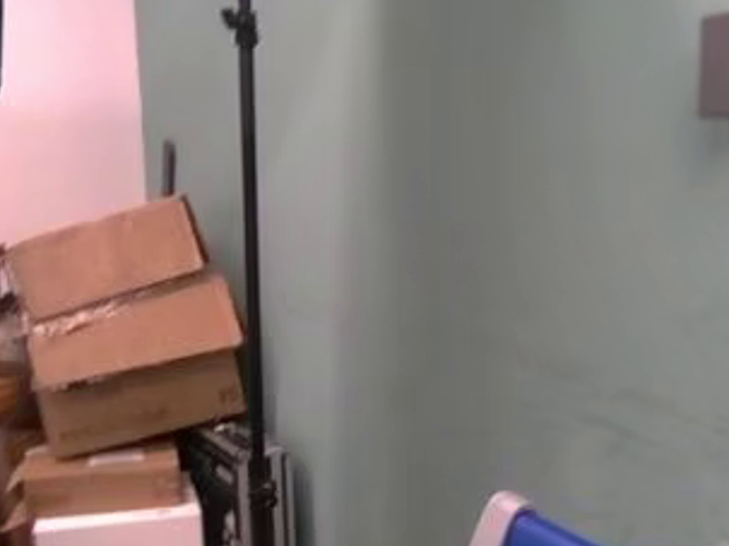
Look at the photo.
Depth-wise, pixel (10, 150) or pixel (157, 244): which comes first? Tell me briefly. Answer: Pixel (157, 244) is closer.
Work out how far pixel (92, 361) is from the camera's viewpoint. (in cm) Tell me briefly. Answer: It's about 176 centimeters away.
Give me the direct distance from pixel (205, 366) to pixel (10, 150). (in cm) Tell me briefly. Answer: Around 106 centimeters.
